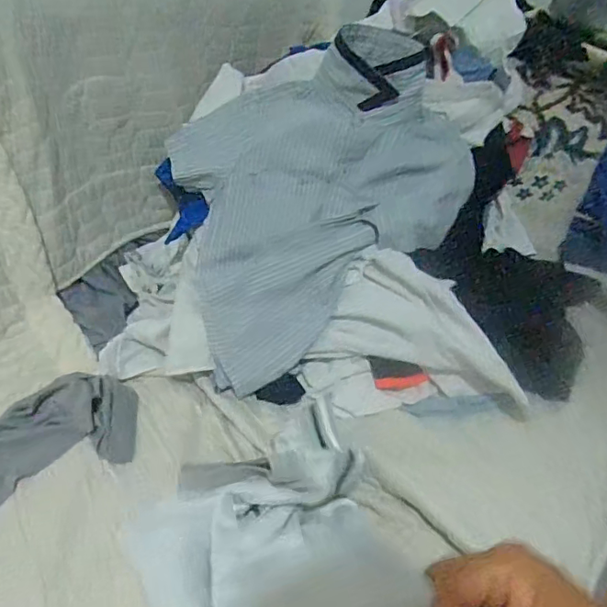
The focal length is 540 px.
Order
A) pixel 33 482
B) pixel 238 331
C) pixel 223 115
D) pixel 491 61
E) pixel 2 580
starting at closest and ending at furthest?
pixel 2 580
pixel 33 482
pixel 238 331
pixel 223 115
pixel 491 61

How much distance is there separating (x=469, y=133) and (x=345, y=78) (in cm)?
17.9

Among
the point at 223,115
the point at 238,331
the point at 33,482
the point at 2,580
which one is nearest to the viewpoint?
the point at 2,580

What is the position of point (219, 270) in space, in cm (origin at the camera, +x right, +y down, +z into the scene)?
(-10.6, -4.1, 67.8)

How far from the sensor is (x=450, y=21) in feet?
3.015

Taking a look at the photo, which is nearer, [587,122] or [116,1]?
[116,1]

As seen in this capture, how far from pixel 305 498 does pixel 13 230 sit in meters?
0.464

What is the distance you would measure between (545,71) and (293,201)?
56.1 cm

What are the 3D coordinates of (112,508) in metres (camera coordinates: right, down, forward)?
(-0.184, 0.198, 0.521)

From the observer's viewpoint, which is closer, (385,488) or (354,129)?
(385,488)

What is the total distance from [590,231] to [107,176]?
2.434 ft

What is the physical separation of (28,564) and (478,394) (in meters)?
0.521

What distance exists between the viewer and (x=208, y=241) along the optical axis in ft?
2.304

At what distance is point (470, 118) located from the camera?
71.4 centimetres

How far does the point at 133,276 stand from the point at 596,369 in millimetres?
656

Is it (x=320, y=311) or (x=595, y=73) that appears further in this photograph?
(x=595, y=73)

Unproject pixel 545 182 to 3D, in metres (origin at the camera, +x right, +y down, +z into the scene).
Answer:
(0.367, -0.183, 0.830)

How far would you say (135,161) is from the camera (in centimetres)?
77.4

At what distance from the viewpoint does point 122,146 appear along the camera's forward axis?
74.7 centimetres

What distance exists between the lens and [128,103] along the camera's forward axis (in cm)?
73.1

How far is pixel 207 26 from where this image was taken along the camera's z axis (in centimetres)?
79.2

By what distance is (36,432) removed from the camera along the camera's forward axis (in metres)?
0.561

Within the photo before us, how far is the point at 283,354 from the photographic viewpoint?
0.662 meters
